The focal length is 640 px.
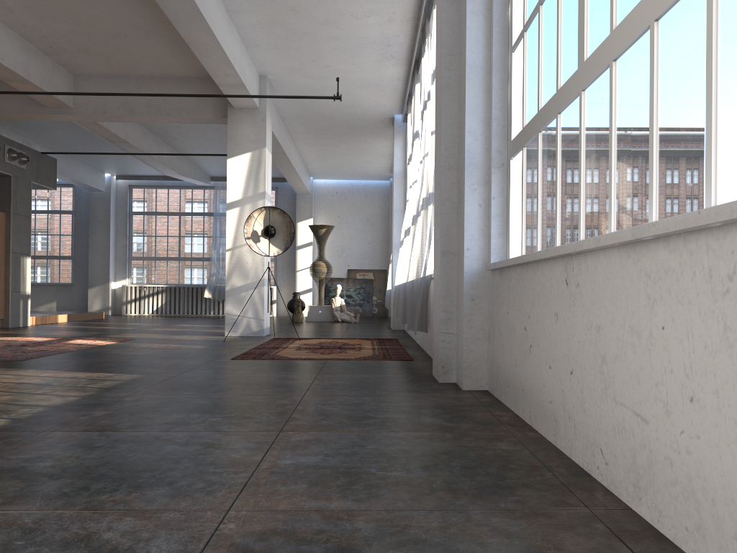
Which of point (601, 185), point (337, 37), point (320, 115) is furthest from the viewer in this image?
point (320, 115)

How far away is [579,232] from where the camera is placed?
2.83 m

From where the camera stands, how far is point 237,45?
8130mm

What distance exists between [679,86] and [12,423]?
3.27 metres

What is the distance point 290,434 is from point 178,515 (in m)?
1.10

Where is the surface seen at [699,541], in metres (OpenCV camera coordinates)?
(0.75, 0.62, 1.57)

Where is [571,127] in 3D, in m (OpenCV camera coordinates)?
(0.82, -0.77, 2.99)

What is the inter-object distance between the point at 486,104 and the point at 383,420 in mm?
2366

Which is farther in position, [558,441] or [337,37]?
[337,37]

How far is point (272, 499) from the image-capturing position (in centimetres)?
203

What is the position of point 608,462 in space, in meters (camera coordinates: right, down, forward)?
(0.73, 0.59, 2.17)

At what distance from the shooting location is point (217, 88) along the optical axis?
9.85m

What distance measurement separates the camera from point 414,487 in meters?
2.17

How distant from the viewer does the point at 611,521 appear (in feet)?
6.09

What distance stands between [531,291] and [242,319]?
7.13 m

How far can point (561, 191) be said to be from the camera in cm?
314

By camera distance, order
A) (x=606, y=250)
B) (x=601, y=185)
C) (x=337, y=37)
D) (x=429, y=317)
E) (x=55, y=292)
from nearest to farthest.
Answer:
(x=606, y=250)
(x=601, y=185)
(x=429, y=317)
(x=337, y=37)
(x=55, y=292)

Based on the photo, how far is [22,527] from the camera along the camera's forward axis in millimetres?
1767

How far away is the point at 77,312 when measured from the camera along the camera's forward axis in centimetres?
1477

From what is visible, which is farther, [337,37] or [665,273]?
[337,37]

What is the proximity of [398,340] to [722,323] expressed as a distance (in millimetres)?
7705

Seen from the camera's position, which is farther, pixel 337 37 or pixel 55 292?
pixel 55 292

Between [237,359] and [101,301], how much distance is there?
44.5 ft
